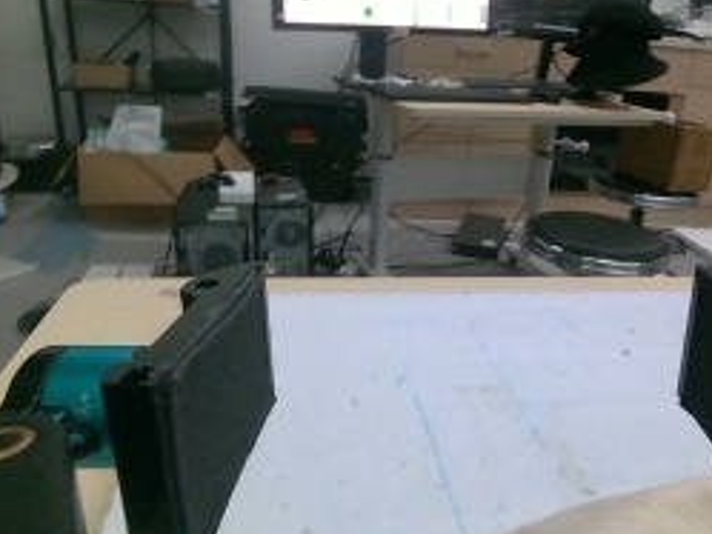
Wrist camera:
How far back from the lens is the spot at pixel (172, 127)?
Approximately 2.67 m.

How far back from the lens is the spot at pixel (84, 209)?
Approximately 2.66 m.

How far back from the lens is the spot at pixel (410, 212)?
Approximately 2.73 m.

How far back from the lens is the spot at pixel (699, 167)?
Approximately 1.60 m.

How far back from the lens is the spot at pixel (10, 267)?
Approximately 2.10 m.

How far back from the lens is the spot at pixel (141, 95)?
Approximately 2.90 m.

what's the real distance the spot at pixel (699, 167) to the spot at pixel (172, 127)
Looks like 2.02 m.

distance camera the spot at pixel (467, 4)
Around 1.71 m.

